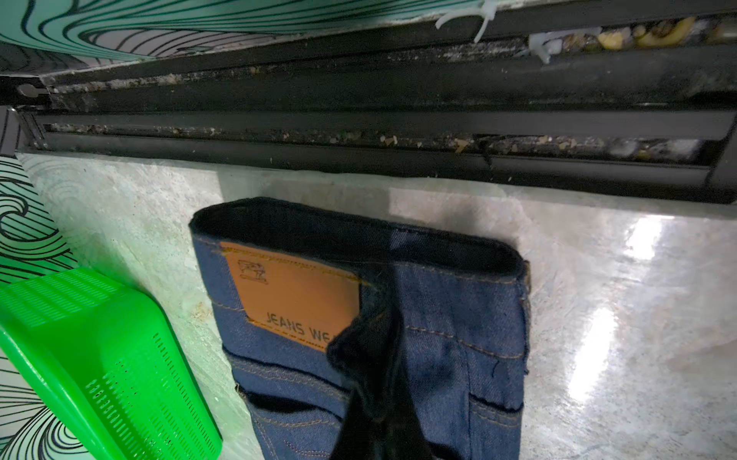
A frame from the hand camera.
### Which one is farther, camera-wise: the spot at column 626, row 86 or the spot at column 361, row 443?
The spot at column 626, row 86.

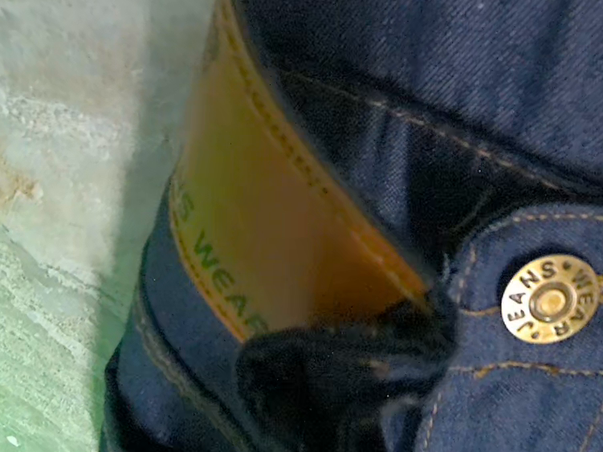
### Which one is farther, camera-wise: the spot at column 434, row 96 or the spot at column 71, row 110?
The spot at column 71, row 110.

